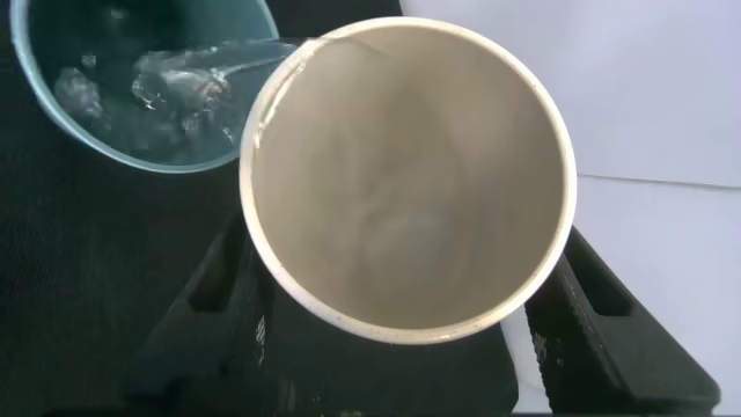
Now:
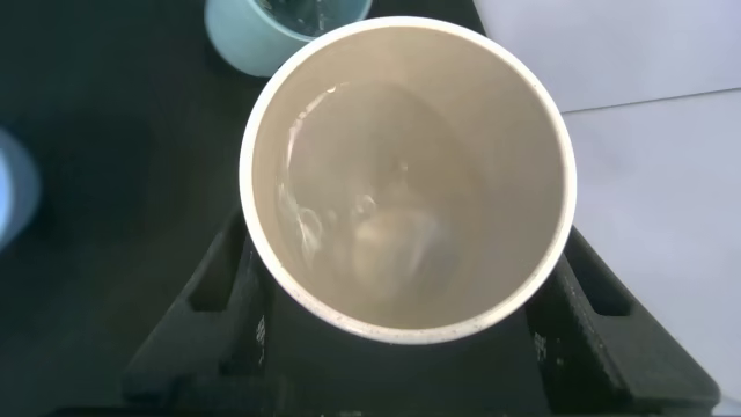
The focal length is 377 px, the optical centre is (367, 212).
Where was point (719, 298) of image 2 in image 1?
hidden
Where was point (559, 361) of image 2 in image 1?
on the gripper
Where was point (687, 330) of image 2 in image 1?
hidden
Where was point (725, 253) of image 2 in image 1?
hidden
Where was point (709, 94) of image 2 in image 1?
[641, 181]
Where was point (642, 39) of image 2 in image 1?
[585, 116]
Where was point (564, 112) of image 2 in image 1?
hidden
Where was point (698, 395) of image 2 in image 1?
on the gripper
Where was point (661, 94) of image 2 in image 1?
[597, 171]
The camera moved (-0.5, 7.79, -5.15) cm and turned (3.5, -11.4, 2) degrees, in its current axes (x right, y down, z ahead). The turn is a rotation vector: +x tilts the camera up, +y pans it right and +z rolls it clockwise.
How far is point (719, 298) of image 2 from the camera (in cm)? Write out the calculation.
In image 1: hidden, so can't triangulate
Depth ≈ 38.3 cm
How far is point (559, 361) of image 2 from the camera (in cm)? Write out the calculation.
In image 1: it moves with the camera, so can't triangulate
Depth ≈ 8.2 cm
